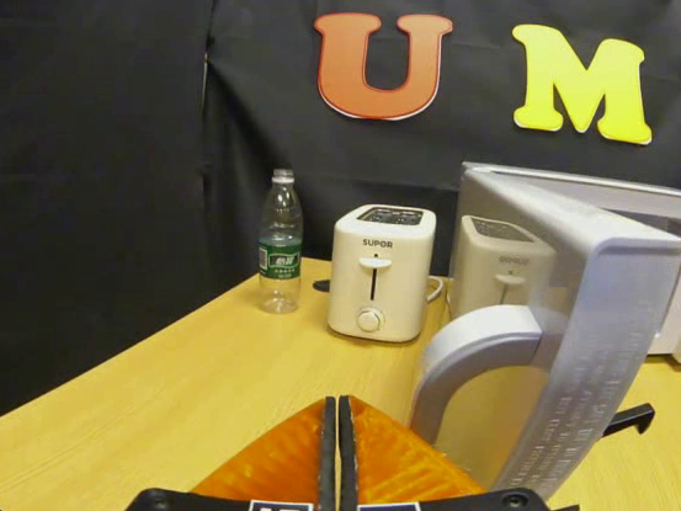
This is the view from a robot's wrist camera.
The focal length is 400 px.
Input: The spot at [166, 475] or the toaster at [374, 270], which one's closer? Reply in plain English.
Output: Between the toaster at [374, 270] and the spot at [166, 475], the one more in the foreground is the spot at [166, 475].
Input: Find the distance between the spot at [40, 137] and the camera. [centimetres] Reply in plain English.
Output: Relative to the camera, the spot at [40, 137] sits at a depth of 53.1 cm.
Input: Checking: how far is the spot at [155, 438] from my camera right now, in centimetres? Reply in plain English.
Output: The spot at [155, 438] appears at a camera distance of 27.4 cm.
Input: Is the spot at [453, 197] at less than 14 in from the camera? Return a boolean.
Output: false
